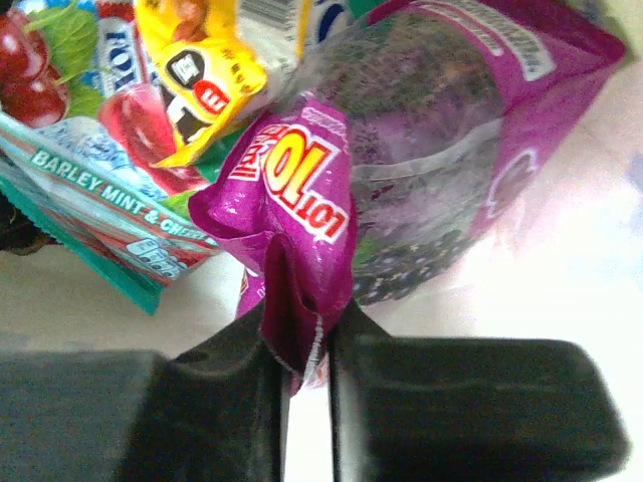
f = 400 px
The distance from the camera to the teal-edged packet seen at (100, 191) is 13.3 cm.
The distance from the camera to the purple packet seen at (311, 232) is 8.8 cm.
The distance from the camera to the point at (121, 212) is 14.0 cm.
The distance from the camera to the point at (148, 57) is 11.1 cm.
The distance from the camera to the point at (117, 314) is 21.9 cm.
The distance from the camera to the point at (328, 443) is 22.3 cm.
